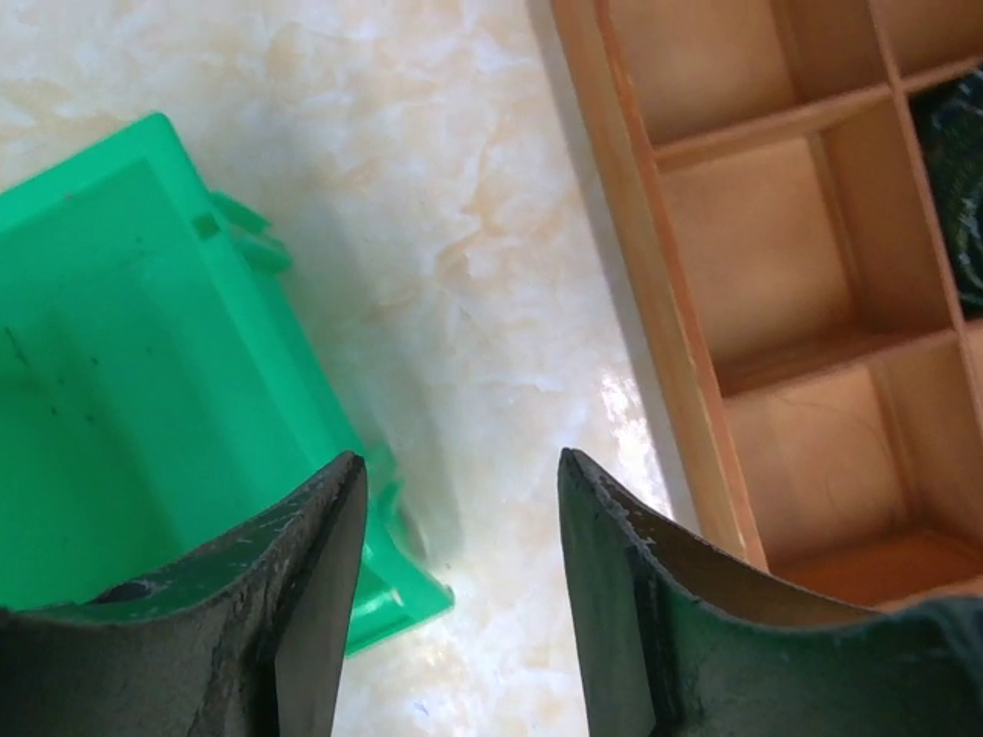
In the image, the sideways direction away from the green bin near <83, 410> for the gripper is right.
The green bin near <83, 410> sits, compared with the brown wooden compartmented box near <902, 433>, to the left in the photo.
